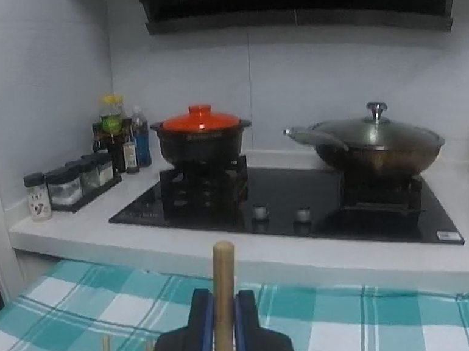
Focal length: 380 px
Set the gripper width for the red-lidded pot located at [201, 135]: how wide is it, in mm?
About 204 mm

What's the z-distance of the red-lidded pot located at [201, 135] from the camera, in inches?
About 33.0 in

